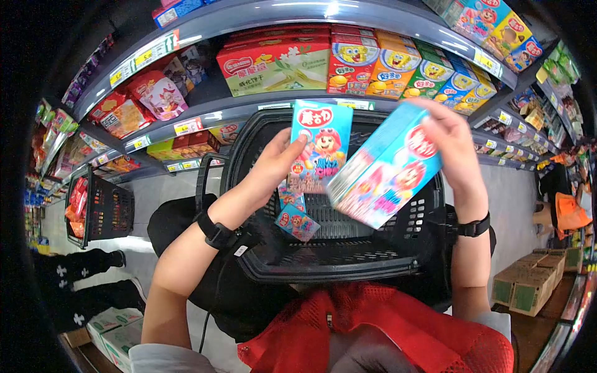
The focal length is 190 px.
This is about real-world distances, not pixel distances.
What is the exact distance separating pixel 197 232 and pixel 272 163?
0.447 feet

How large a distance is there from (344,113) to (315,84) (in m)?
0.20

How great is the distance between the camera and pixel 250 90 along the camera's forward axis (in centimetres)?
38.4

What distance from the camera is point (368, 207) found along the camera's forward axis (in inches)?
8.16

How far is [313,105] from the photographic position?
0.803 ft

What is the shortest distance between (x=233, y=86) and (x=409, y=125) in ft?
1.32

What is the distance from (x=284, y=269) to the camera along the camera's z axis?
361 millimetres

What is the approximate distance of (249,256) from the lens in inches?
14.92

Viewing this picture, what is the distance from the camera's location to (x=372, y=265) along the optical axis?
0.38 m

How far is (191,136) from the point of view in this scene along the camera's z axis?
0.54 metres

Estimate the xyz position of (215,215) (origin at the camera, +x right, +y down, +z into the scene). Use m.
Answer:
(-0.132, 0.020, 0.227)

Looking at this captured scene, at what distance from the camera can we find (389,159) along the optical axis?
171 millimetres

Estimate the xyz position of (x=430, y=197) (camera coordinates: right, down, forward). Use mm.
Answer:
(287, -7, 419)

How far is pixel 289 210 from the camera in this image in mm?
627

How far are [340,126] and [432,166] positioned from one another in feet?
0.46

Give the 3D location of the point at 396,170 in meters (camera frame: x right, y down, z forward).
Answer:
(0.082, -0.030, 0.183)
